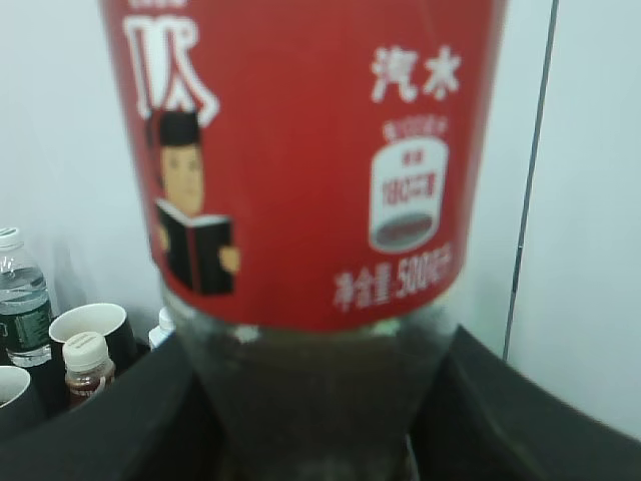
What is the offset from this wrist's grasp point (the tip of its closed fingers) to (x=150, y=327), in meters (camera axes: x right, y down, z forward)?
(-0.227, 0.114, 0.535)

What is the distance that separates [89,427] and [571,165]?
1.299 ft

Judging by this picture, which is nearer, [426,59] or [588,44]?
[426,59]

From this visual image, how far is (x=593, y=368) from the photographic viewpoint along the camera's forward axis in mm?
434

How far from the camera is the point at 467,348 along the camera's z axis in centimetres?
8.8

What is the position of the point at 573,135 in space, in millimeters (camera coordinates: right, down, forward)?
(190, -66, 377)

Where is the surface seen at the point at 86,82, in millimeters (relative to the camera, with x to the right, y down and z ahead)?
(-257, -152, 540)

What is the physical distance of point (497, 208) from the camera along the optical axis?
0.418 meters

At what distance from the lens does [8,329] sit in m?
0.590

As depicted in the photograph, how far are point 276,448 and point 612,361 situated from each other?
43.7cm

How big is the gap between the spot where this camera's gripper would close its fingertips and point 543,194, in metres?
0.336

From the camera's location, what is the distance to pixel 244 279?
62 millimetres

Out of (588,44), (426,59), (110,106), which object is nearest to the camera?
(426,59)

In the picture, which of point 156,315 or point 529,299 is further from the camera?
point 156,315

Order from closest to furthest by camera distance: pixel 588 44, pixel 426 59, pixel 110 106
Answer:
pixel 426 59
pixel 588 44
pixel 110 106

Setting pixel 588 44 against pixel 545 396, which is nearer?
pixel 545 396

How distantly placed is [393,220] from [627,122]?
372 millimetres

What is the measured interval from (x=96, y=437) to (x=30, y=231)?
722 millimetres

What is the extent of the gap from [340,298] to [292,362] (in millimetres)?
12

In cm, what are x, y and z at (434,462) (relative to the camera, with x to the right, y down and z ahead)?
(2.0, 4.3, 8.8)

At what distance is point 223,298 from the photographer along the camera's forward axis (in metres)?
0.065

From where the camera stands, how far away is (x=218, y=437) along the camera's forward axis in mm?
93

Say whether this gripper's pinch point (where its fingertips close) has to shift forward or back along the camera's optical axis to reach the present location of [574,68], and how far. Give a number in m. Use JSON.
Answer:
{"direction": "forward", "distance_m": 0.239}

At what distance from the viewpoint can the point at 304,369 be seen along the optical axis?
0.069 m

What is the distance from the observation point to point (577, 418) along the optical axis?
67mm

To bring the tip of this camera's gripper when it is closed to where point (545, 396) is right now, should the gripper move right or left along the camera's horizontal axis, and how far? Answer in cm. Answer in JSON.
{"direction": "right", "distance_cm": 3.4}
